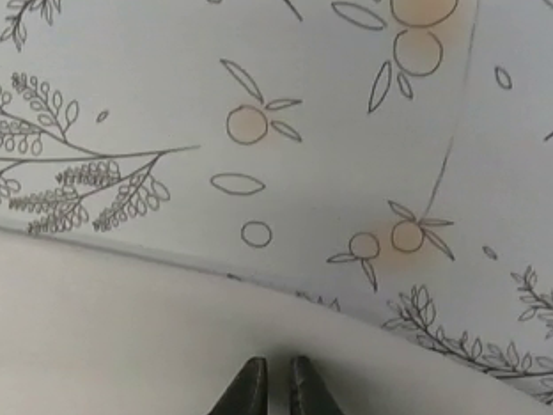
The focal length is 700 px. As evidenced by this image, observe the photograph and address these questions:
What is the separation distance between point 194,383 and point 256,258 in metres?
0.034

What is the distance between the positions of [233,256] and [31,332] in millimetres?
52

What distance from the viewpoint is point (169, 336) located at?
0.510ft

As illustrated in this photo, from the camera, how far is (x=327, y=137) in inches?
5.65

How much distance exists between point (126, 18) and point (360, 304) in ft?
0.250

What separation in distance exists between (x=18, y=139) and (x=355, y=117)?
2.88 inches

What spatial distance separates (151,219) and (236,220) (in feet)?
0.062

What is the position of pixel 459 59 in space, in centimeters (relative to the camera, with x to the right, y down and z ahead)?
(3.6, -2.8, 13.8)

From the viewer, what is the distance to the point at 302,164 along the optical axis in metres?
0.145

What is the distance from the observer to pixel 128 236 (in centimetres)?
15.3

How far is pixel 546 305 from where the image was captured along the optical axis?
140 millimetres

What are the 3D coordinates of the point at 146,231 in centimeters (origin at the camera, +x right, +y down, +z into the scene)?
(-2.8, 0.5, 15.2)

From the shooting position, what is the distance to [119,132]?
0.494 ft

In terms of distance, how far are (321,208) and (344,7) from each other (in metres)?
0.039

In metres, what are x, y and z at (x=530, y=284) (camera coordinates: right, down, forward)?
(0.052, 0.016, 0.140)

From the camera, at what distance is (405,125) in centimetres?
14.1

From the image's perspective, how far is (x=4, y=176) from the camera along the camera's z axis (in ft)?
0.512

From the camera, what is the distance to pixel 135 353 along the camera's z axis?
0.515ft
